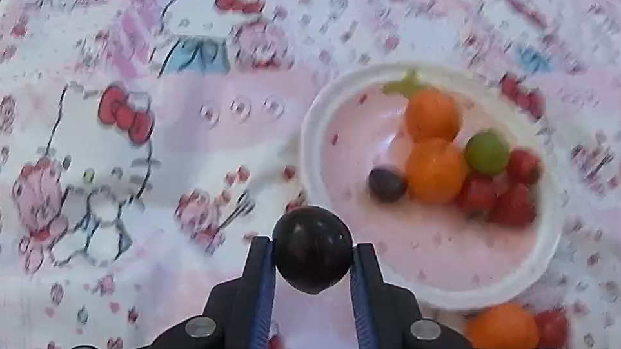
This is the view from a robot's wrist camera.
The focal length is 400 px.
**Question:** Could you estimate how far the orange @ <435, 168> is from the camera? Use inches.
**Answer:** 9.6 in.

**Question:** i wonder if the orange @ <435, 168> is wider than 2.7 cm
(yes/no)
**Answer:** Yes.

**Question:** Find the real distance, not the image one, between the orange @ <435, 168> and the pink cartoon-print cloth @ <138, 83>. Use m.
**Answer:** 0.209 m.

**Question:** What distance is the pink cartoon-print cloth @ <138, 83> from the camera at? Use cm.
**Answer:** 25.8 cm.

